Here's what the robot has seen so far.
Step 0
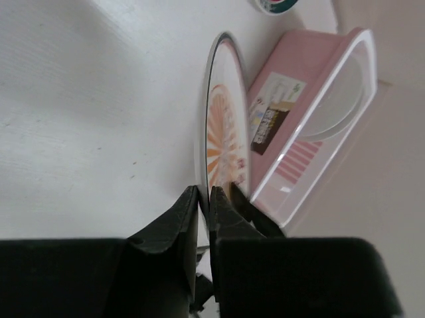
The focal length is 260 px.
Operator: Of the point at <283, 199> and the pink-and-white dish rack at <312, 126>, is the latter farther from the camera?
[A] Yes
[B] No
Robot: [B]
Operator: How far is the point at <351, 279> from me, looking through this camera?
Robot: 1.2 inches
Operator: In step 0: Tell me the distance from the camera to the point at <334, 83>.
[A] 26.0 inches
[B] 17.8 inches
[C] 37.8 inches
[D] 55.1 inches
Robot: [B]
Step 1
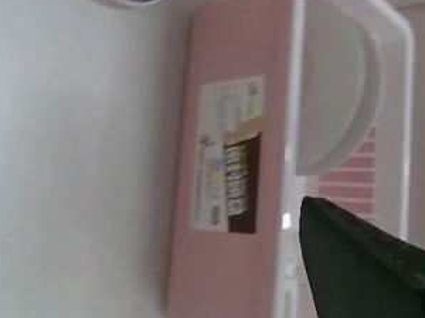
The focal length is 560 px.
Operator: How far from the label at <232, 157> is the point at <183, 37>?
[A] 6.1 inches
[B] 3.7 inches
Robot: [A]
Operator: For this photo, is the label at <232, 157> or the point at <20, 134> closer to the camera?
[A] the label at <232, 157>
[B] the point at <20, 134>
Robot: [B]
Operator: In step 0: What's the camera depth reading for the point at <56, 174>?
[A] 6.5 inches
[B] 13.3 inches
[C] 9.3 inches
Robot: [B]
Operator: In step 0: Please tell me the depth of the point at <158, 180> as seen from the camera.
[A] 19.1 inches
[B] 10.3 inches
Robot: [A]
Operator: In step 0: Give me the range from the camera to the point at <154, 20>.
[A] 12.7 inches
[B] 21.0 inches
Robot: [A]
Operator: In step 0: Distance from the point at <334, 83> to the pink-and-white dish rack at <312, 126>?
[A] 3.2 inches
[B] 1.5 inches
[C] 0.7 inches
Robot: [A]
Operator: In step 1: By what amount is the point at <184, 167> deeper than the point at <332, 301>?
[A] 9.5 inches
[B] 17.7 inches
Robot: [B]
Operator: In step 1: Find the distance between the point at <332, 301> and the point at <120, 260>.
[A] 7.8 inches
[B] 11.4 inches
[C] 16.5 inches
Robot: [C]
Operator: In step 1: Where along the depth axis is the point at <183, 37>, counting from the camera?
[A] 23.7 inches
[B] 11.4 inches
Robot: [A]
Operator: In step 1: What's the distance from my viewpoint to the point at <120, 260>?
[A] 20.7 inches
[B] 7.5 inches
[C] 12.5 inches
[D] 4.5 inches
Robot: [A]
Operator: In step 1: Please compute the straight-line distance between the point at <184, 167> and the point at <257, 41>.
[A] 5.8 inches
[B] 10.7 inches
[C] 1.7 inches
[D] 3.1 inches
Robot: [A]
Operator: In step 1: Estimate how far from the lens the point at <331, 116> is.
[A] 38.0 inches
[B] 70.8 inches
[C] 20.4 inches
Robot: [C]
